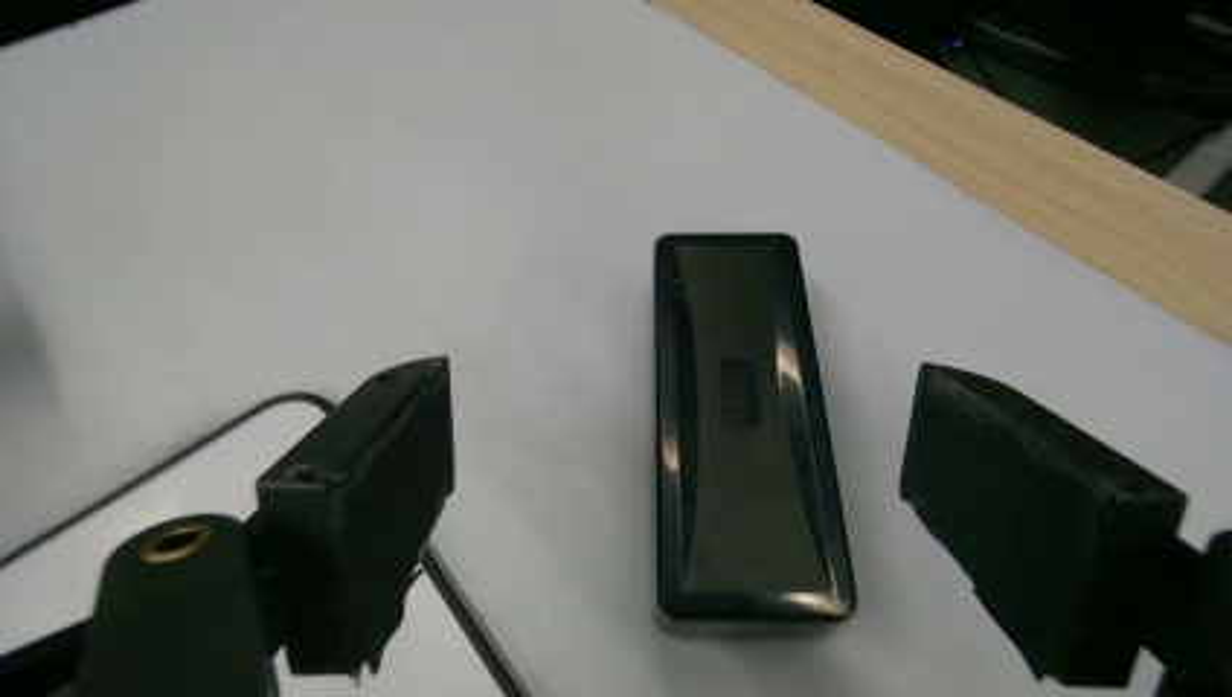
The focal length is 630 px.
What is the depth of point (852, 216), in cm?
25.6
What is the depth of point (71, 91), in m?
0.329
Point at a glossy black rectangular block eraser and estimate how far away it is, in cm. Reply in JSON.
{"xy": [754, 561], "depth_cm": 15.9}
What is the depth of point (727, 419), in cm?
17.9
